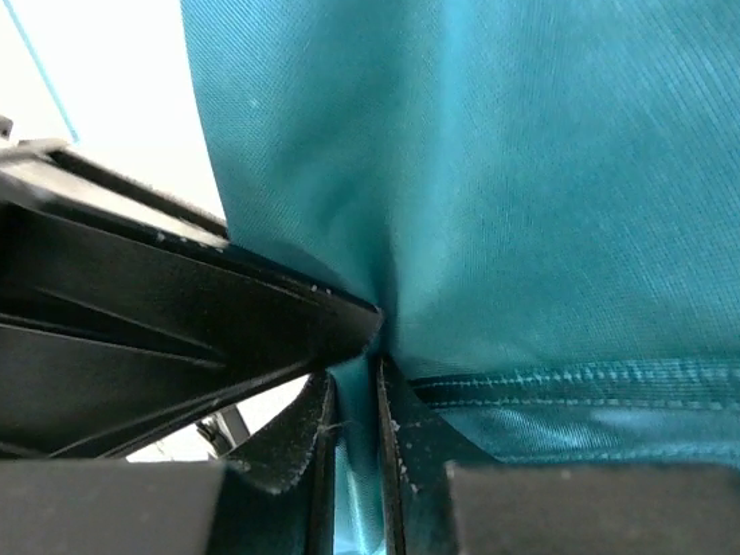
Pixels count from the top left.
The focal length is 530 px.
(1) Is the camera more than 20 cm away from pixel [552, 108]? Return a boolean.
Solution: False
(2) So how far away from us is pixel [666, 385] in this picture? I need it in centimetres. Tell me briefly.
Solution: Seen from the camera, pixel [666, 385] lies at a depth of 9.7 cm.
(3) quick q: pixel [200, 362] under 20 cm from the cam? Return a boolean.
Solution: True
